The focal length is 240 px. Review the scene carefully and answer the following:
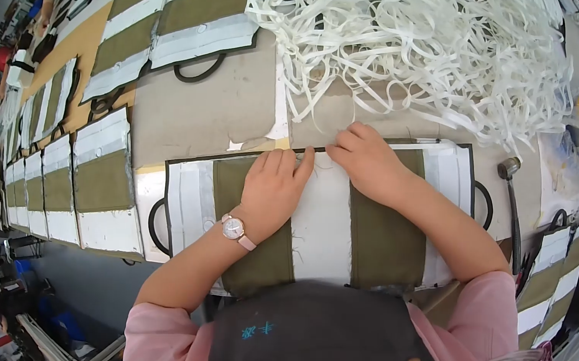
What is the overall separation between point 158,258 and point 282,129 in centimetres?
34.1

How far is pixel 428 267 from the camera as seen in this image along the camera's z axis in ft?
1.043

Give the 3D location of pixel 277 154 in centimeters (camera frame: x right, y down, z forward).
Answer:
(-1.6, -3.4, 31.1)

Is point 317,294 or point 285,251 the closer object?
point 317,294

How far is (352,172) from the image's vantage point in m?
0.291

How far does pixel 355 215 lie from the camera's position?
34.0cm

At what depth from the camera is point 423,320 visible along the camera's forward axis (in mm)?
232

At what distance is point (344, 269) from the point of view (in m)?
0.339

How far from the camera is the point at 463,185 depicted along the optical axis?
12.13 inches

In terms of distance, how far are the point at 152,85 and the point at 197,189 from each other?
0.250m

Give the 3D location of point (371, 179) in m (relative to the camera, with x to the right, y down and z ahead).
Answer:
(0.101, -0.001, 0.280)

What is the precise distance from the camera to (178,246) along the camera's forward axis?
37.0cm

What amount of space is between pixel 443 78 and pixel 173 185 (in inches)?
19.31

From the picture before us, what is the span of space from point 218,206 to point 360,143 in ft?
0.780

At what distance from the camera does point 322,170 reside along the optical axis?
34.9cm

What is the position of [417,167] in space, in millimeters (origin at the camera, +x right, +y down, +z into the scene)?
(198, -21, 329)

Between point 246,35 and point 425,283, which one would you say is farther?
point 246,35

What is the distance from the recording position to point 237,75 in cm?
37.7

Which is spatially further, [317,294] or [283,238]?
[283,238]

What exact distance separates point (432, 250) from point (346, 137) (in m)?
0.233

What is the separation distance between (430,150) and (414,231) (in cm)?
13.0
